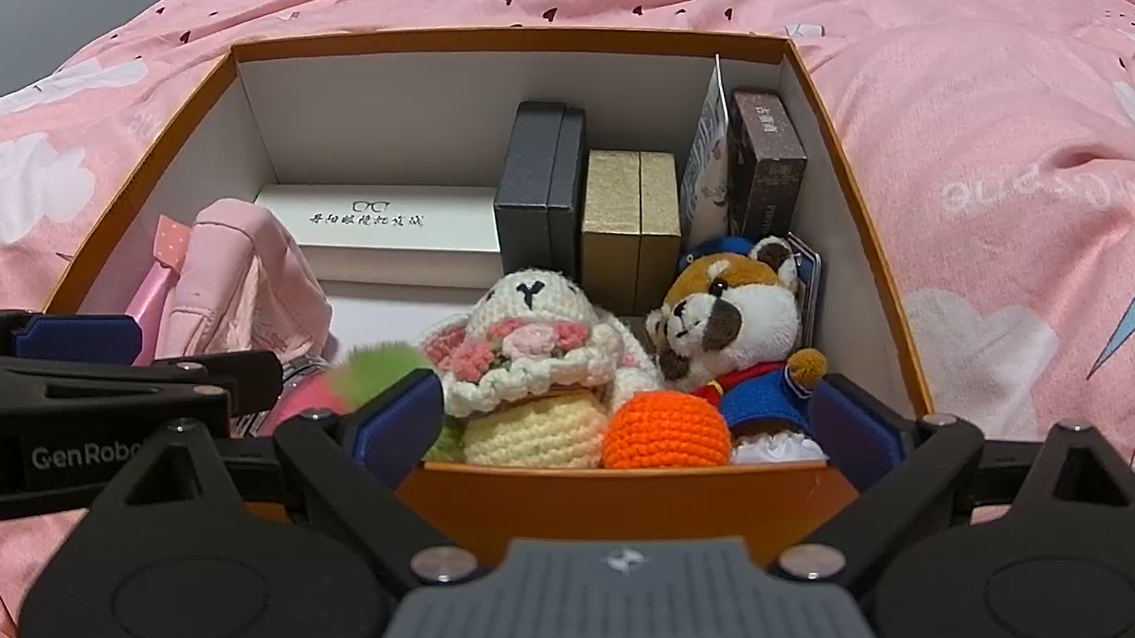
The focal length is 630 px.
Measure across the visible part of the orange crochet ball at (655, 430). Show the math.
True span ≈ 4.0 cm
Endpoints: (605, 430), (729, 430)
Span in the image = 729 - 605 = 124 px
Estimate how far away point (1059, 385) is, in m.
0.187
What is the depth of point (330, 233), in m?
0.303
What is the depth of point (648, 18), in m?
0.544
